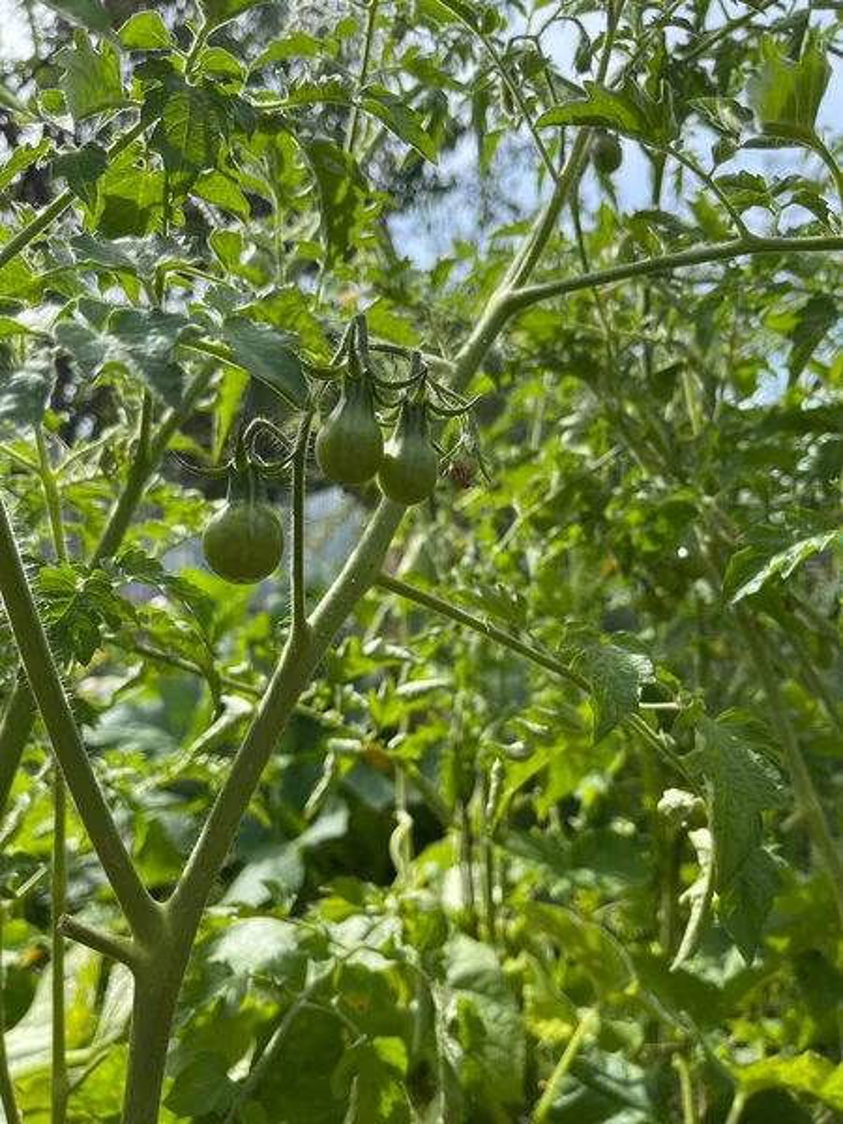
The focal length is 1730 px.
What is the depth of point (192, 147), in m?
0.590
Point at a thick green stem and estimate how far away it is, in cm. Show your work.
Pixel: (229, 815)
Edges: (122, 1119), (386, 501)
Size in pixels = sqrt((386 - 122)^2 + (1119 - 501)^2) = 672 px
True size: about 24.8 cm
Distance = focal length * true size / size in pixels = 1730 * 24.8 / 672 = 63.8 cm
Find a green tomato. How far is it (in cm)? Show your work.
Pixel: (244, 532)
Edges: (238, 583), (251, 469)
Size in pixels = sqrt((251 - 238)^2 + (583 - 469)^2) = 115 px
True size: about 4.1 cm
Distance = focal length * true size / size in pixels = 1730 * 4.1 / 115 = 61.7 cm
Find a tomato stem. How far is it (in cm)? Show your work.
Pixel: (298, 529)
Edges: (296, 637), (304, 414)
Size in pixels = sqrt((304 - 296)^2 + (637 - 414)^2) = 223 px
True size: about 8.1 cm
Distance = focal length * true size / size in pixels = 1730 * 8.1 / 223 = 62.8 cm
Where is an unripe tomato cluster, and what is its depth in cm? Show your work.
Pixel: (340, 456)
Edges: (205, 538), (452, 392)
Size in pixels = sqrt((452 - 205)^2 + (538 - 392)^2) = 287 px
True size: about 10.0 cm
Distance = focal length * true size / size in pixels = 1730 * 10.0 / 287 = 60.3 cm
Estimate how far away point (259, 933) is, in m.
0.816
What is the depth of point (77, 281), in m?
0.560
